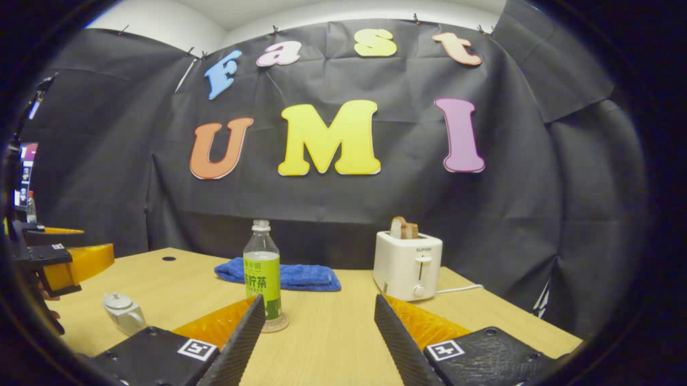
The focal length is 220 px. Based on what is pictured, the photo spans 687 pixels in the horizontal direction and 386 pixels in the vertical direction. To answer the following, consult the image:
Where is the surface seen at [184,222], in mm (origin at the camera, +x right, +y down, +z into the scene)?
(-731, 146, 790)

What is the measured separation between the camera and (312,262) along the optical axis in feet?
2.32

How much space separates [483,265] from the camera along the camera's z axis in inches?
22.43

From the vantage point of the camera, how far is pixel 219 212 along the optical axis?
767 millimetres

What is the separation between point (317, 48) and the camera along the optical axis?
2.845 ft

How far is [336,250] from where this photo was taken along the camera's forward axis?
0.69 metres

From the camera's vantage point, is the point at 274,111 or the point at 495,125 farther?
the point at 274,111

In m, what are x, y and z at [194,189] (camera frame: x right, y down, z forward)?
(-0.665, -0.025, 0.808)

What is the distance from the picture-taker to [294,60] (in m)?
0.88

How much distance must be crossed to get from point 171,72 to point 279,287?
5.597 ft

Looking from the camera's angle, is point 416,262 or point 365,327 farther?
point 416,262

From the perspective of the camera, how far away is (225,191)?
0.78 m

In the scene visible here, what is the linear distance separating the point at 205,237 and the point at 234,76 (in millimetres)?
975

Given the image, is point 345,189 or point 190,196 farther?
point 190,196

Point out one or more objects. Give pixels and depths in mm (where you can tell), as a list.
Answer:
- coaster (277,324): 308 mm
- teapot (123,312)
- bottle (262,275): 301 mm

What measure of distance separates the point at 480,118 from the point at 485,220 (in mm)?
407

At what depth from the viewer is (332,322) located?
0.34 metres

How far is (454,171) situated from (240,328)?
69.1 cm
